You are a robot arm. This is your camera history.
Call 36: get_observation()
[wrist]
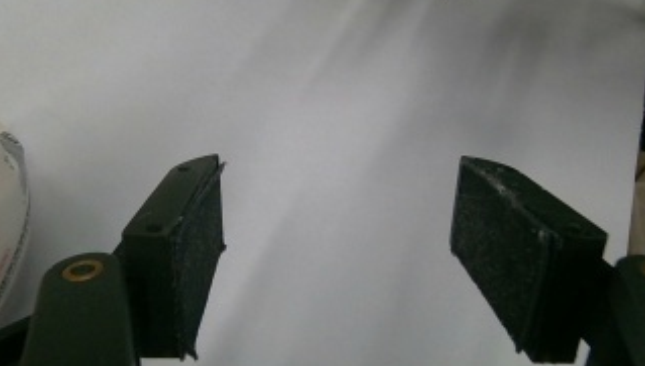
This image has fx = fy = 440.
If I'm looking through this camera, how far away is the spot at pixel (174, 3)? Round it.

22 cm

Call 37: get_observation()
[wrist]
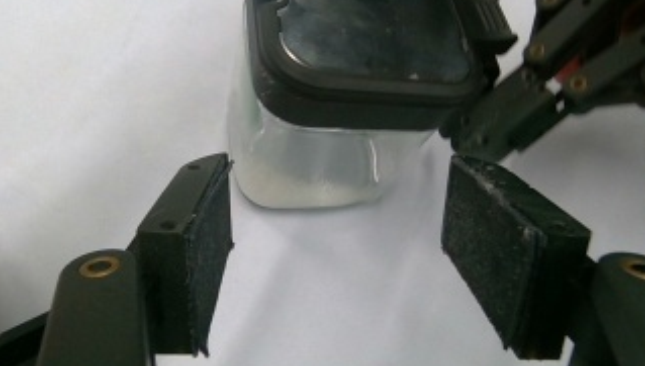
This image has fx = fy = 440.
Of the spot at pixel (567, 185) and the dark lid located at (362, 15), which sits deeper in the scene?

the spot at pixel (567, 185)

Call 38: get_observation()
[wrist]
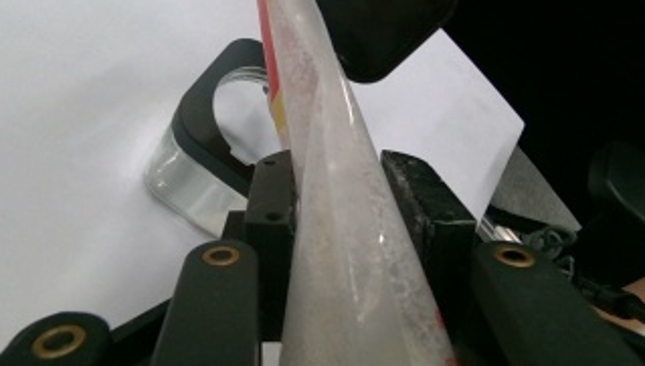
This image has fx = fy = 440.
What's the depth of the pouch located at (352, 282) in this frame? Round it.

7 cm

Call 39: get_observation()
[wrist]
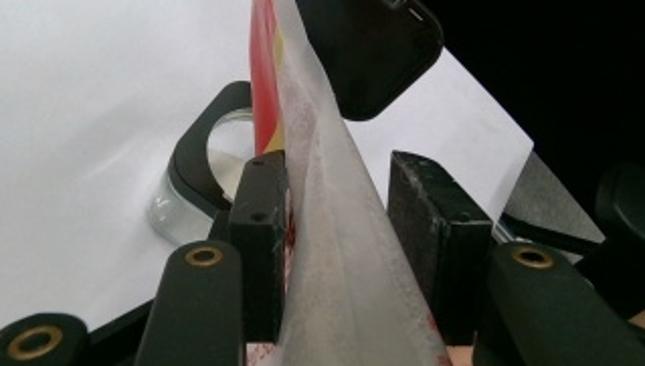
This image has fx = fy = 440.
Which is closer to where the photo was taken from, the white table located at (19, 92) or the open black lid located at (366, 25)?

the open black lid

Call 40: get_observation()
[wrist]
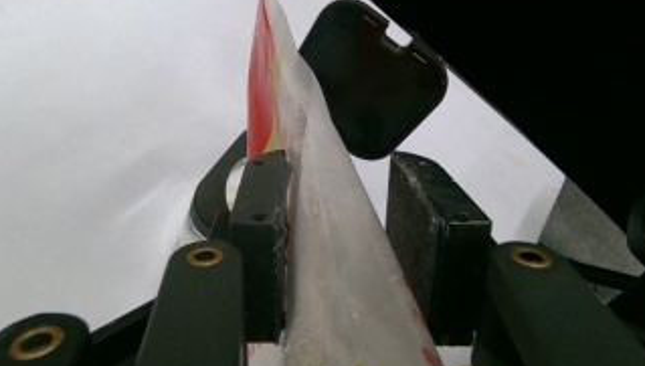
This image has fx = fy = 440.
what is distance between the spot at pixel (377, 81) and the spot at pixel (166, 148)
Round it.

16 cm

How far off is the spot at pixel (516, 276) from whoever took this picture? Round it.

7 cm

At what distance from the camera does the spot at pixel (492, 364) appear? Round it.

8 cm

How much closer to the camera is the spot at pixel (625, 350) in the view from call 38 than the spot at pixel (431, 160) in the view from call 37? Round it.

18 cm

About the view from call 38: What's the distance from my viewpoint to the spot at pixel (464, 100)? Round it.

44 cm

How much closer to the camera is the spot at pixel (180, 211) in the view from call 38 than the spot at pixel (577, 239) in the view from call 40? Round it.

116 cm

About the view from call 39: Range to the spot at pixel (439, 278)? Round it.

8 cm

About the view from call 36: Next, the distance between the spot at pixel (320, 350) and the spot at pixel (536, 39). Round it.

24 cm

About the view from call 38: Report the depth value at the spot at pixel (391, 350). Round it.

7 cm

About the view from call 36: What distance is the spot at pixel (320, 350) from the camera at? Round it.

18 cm

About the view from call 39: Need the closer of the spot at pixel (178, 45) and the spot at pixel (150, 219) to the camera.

the spot at pixel (150, 219)

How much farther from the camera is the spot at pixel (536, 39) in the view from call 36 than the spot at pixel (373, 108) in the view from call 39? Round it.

5 cm

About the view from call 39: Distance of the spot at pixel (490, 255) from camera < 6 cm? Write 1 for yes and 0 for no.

0

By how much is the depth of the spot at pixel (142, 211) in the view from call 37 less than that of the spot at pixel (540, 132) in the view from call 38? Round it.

104 cm

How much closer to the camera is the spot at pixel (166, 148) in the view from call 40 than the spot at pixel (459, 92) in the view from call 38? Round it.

14 cm

